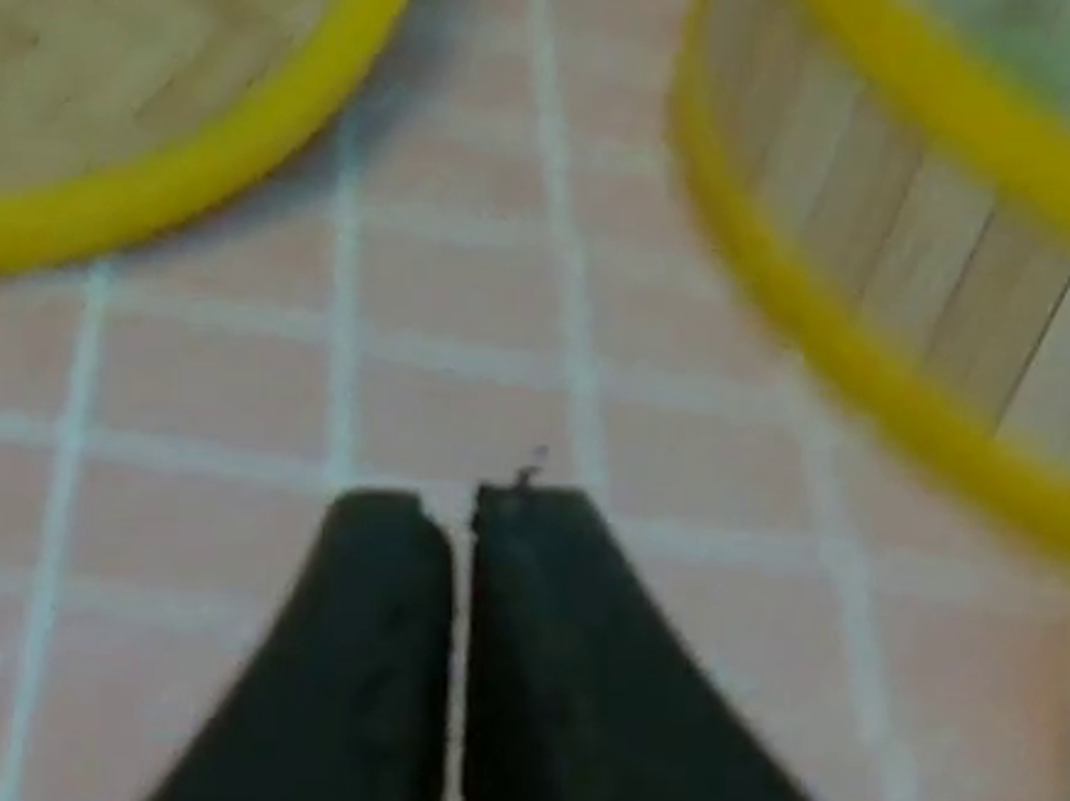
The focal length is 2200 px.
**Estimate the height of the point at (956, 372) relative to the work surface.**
2 centimetres

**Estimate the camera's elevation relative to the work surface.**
27 centimetres

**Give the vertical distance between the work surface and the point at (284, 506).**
0 centimetres

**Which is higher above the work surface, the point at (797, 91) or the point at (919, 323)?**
the point at (797, 91)

